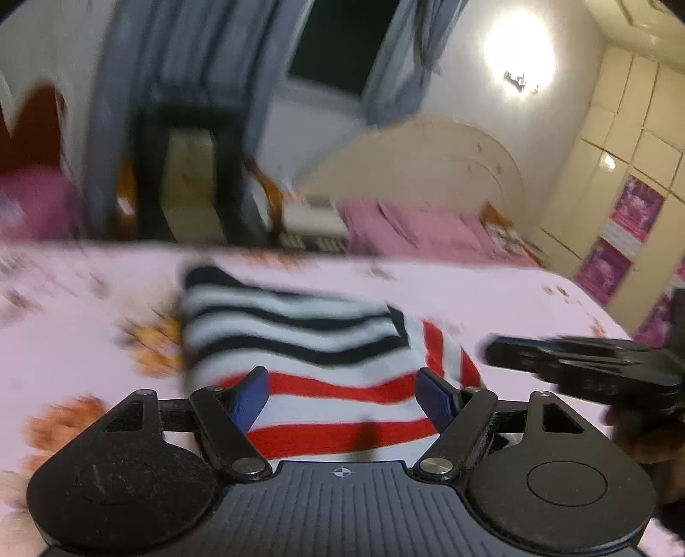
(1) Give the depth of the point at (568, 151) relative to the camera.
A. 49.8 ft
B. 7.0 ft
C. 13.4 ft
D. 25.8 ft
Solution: B
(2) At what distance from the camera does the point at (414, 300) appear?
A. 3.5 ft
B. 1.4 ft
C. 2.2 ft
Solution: B
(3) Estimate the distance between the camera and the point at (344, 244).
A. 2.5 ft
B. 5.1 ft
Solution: B
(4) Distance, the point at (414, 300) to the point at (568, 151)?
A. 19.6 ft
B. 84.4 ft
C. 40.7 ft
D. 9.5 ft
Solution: D
